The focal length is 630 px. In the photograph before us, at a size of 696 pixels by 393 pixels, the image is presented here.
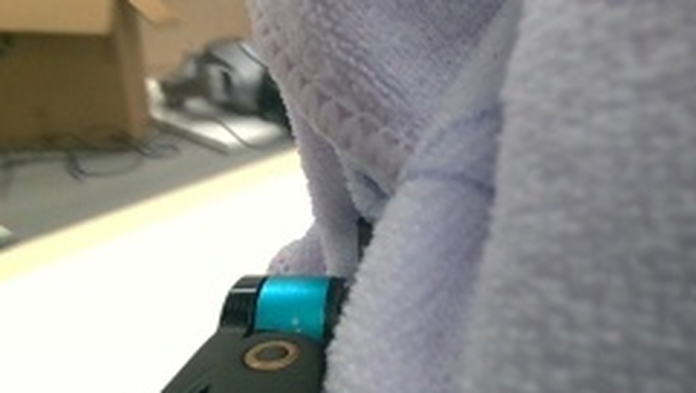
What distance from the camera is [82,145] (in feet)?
7.52

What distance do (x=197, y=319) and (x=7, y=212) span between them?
1.69 m

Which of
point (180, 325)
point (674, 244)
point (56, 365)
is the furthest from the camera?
point (180, 325)

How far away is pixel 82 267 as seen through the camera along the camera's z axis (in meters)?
0.42

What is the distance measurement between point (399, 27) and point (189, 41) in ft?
9.47

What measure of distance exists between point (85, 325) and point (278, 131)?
2139 mm

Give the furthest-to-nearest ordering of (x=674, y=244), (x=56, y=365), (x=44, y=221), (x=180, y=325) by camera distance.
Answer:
(x=44, y=221)
(x=180, y=325)
(x=56, y=365)
(x=674, y=244)

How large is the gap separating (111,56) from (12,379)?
199.8 cm

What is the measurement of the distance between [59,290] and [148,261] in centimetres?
5.3

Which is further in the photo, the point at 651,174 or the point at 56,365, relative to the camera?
the point at 56,365

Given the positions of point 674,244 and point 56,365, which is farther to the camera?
point 56,365

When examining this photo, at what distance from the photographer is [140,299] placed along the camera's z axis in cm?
38.8

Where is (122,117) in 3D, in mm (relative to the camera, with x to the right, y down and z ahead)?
(-740, -264, 2272)

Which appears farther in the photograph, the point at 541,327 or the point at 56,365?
the point at 56,365

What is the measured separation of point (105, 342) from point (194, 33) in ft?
8.69

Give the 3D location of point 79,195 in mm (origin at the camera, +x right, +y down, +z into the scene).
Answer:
(-763, 0, 1966)

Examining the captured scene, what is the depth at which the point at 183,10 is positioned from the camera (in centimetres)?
277.4

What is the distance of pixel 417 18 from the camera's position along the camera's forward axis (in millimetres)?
90

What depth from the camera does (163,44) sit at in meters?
2.75

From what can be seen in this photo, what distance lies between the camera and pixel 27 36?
2.10 meters

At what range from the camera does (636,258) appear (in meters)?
0.05

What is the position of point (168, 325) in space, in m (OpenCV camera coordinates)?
(-0.097, 0.072, 0.365)

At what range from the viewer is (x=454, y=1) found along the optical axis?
0.09m
